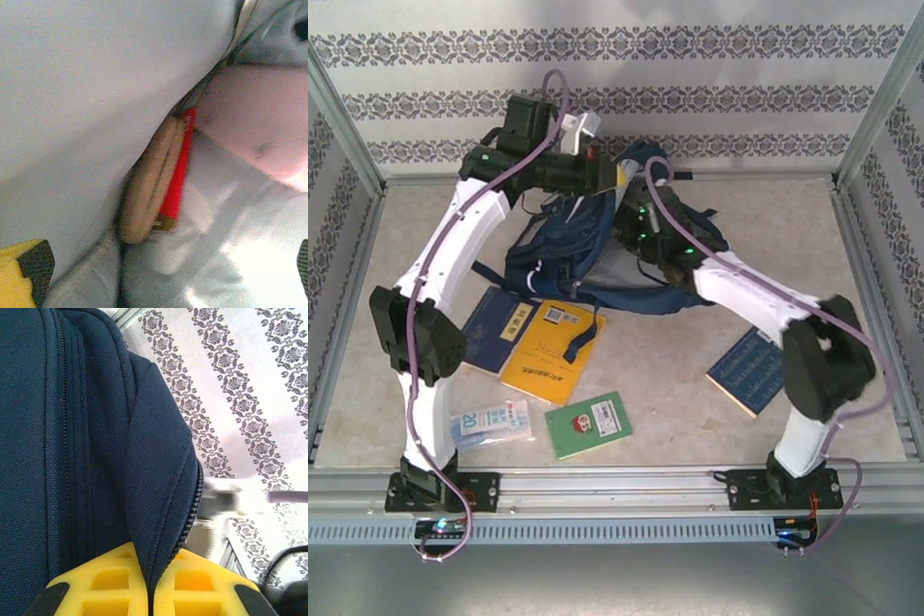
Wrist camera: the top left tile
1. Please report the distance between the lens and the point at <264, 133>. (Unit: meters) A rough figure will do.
Estimated at 0.24 m.
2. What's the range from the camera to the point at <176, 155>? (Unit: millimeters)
Maybe 309 mm.
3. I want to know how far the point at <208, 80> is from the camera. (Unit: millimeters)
I'd estimate 327 mm.
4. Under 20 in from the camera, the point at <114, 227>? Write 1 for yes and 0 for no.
1
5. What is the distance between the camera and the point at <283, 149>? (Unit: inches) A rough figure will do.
The camera is 9 in from the point at <283, 149>.
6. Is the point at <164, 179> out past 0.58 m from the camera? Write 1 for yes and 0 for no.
0
